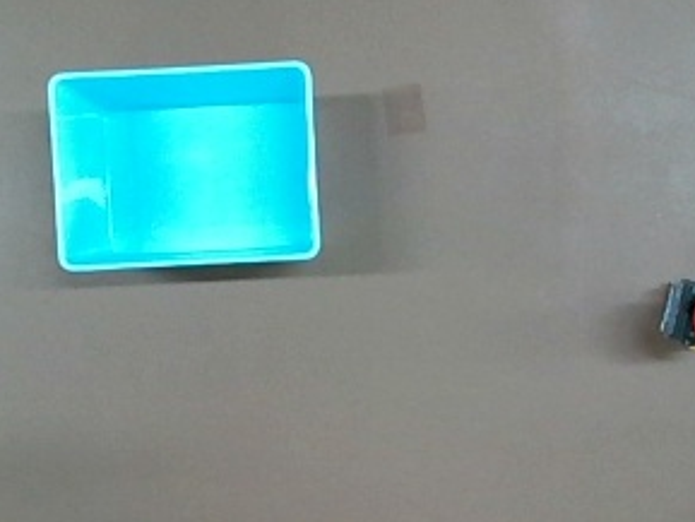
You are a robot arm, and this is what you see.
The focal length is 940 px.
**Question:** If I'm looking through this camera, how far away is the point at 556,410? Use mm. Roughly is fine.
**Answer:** 578

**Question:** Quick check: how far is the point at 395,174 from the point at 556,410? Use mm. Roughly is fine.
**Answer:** 179

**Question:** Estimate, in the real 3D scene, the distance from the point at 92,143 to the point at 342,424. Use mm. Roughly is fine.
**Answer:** 230

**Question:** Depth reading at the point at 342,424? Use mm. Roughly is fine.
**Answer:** 583

